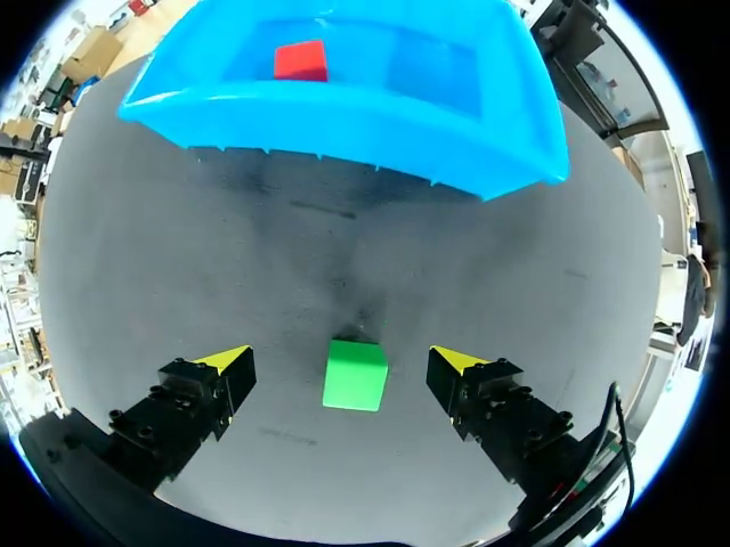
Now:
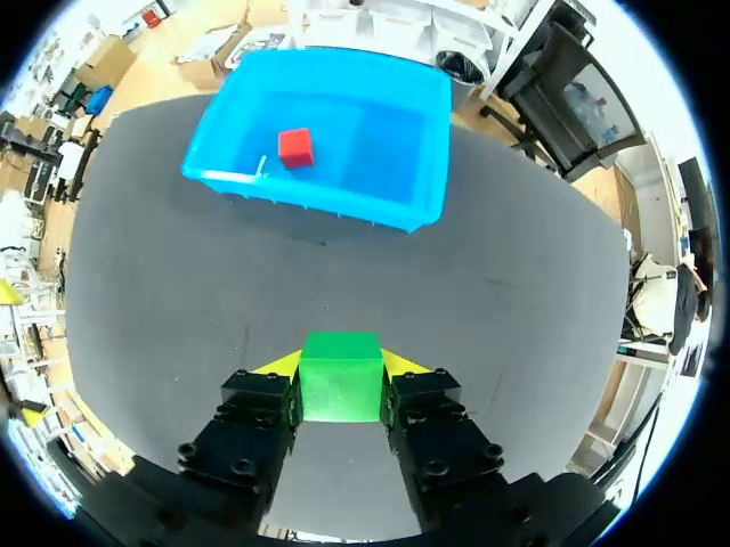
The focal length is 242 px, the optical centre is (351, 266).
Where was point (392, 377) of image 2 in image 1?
on the gripper
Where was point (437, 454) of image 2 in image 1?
on the gripper
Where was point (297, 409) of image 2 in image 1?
on the gripper
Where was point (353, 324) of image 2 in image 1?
[402, 346]
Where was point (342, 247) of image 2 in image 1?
[384, 218]
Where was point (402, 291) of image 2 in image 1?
[477, 289]
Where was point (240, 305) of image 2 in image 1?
[214, 321]
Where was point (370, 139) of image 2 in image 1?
[412, 62]
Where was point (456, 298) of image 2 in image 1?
[540, 295]
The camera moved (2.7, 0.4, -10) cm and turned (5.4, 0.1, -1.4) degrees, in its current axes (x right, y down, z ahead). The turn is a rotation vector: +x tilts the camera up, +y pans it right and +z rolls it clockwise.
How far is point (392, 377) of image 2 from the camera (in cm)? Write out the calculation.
Same point in image 1: it moves with the camera, so can't triangulate
Depth ≈ 8.5 cm
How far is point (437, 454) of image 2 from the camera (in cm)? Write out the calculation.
Same point in image 1: it moves with the camera, so can't triangulate
Depth ≈ 4.9 cm
